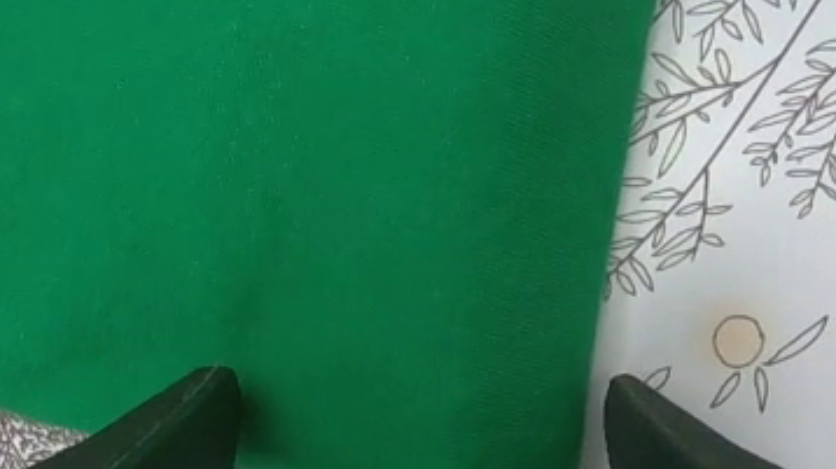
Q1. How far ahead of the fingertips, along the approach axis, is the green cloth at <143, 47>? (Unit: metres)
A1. 0.04 m

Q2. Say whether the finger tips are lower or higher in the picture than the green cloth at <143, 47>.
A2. lower

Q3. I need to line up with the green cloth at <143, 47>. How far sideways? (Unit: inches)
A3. left 2 in

